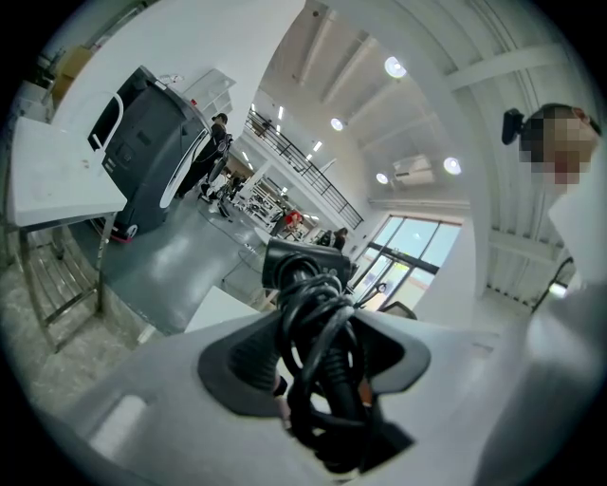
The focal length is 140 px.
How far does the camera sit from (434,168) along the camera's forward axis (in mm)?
3522

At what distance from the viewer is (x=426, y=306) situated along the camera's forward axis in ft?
9.44

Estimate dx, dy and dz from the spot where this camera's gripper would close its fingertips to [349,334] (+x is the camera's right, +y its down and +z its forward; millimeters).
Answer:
(19, 12, -20)

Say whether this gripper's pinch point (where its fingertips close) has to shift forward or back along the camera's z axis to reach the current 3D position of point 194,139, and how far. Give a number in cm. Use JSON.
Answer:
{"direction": "forward", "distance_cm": 67.0}

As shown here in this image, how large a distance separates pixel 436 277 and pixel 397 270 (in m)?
1.62

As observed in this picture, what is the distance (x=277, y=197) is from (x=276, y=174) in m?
1.01

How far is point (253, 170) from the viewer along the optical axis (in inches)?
219.13

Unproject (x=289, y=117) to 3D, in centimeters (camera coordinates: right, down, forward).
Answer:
(-89.6, -530.1, 489.9)

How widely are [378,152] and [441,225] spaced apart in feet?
12.68

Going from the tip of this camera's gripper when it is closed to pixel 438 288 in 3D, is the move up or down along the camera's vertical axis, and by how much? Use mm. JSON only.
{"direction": "down", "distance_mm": 1140}

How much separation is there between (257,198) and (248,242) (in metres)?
3.15

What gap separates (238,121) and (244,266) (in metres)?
3.60

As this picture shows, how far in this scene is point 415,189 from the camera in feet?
16.29

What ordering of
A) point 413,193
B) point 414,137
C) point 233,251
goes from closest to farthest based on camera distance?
point 233,251 → point 414,137 → point 413,193

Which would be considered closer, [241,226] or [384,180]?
[241,226]

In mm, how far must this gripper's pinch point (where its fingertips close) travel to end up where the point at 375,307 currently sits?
5230

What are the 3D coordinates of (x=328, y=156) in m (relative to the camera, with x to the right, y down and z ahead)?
(0.799, -3.897, 5.883)

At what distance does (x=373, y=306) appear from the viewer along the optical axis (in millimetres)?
4440

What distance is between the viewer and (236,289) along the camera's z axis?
1.44 meters

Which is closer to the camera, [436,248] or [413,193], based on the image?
[436,248]

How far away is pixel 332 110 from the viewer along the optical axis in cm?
470.7

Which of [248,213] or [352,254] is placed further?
[352,254]

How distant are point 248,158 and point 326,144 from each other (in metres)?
3.45

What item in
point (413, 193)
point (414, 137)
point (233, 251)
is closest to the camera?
point (233, 251)

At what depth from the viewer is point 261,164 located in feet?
17.80

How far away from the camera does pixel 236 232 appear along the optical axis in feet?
9.70

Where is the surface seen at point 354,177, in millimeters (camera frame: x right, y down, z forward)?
(2065, -3119, 6345)
